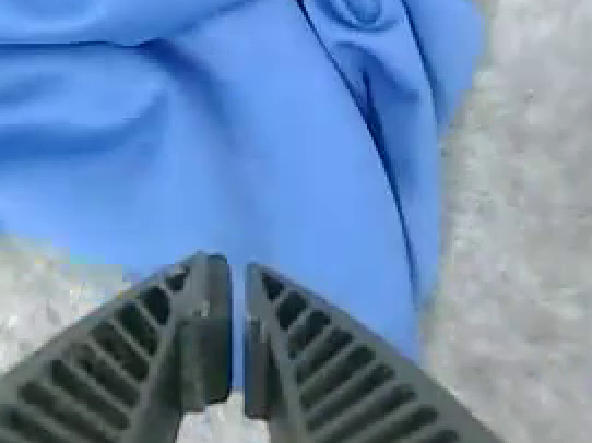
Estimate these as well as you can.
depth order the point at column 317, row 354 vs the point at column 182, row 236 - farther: point at column 182, row 236
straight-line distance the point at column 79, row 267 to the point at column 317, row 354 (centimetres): 18
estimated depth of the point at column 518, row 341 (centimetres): 31
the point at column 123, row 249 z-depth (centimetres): 26
